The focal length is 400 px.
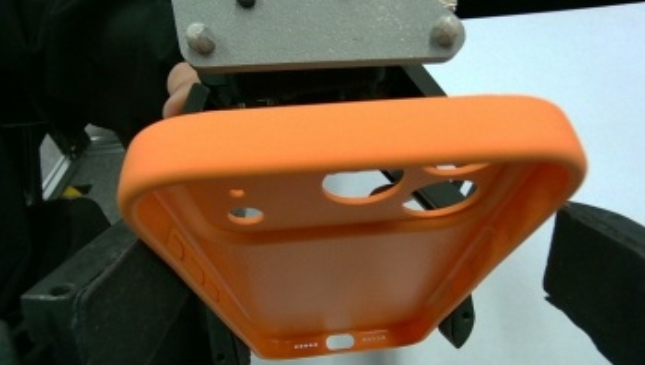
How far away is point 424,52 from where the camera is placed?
9.0cm

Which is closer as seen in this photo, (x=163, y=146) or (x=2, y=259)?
(x=163, y=146)

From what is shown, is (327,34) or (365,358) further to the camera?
(365,358)

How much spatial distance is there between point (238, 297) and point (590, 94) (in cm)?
40.3

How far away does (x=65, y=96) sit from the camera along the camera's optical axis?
0.29m

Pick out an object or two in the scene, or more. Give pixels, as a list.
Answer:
- phone case (347, 240)

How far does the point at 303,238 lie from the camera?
7.7cm

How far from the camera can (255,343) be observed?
14.2 cm

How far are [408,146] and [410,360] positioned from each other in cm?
19.6

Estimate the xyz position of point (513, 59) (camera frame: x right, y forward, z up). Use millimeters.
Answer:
(210, 437, 135)

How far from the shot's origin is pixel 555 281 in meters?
0.09

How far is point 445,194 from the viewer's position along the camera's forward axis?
0.15m

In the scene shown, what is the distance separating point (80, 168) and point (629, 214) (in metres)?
1.50

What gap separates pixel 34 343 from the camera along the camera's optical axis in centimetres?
5.6

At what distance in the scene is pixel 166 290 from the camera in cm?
8.0

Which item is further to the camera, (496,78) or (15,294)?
(496,78)

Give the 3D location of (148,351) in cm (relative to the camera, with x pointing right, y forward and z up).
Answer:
(-3.2, 7.4, -3.1)

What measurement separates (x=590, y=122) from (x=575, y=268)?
330mm
